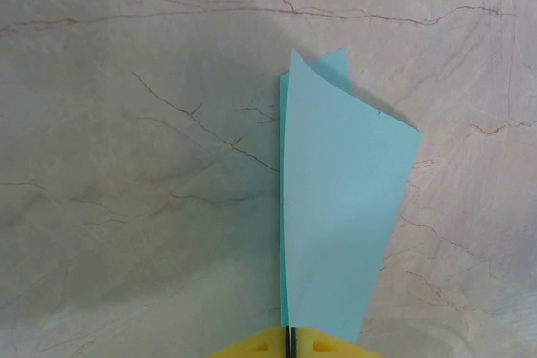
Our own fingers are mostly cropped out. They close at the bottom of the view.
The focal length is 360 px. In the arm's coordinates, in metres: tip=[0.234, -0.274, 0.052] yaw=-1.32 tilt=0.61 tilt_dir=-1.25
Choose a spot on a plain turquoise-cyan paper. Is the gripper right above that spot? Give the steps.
Plain turquoise-cyan paper: at (346, 164)
Where the gripper would land: (230, 282)
Offset right in the image: about 0.046 m
Offset up in the image: about 0.033 m
Image right, in the arm's axes = (cos(yaw), sin(yaw)) = (cos(-1.32), sin(-1.32)) = (0.248, -0.969)
Image up, in the arm's axes = (-sin(yaw), cos(yaw)) = (0.969, 0.248)
Move = offset right * image right + offset up * image up = 0.046 * (0.248, -0.969) + 0.033 * (0.969, 0.248) = (0.043, -0.036) m
Goal = tip + move = (0.234, -0.274) + (0.043, -0.036) = (0.277, -0.310) m
Distance to move = sqrt(0.043^2 + (-0.036)^2) = 0.056 m
Lined up (within 0.02 m)? 0.056 >= 0.02, so no
